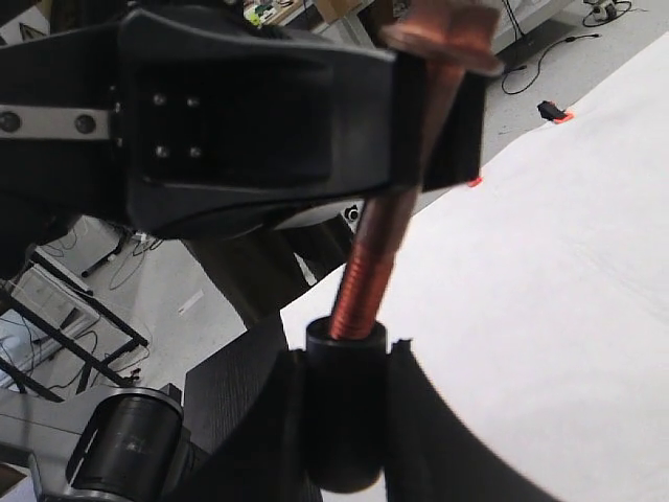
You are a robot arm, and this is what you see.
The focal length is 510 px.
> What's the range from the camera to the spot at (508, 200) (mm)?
582
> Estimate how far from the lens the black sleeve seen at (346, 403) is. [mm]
101
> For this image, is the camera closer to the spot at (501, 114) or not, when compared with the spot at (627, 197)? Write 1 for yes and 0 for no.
0
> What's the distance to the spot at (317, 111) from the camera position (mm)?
93
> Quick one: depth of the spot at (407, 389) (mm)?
95
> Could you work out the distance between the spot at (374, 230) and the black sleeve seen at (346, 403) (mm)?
35
